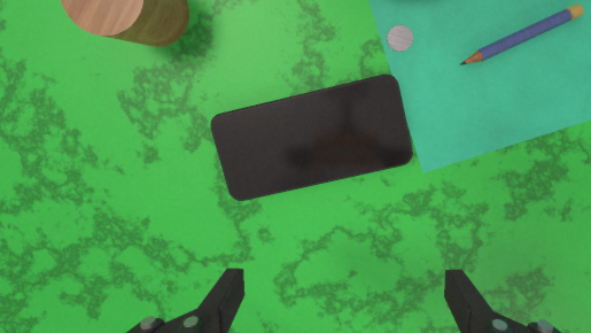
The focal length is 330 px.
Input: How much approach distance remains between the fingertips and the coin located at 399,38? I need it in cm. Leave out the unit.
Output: 12.1
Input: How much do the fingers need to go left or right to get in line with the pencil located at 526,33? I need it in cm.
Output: right by 13.4
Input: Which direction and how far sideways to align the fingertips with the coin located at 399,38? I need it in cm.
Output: right by 4.3
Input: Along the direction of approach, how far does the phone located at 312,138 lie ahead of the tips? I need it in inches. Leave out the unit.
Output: 4.5
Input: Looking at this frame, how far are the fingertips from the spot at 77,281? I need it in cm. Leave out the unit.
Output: 27.8
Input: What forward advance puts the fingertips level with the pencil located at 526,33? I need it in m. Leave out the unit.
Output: 0.114
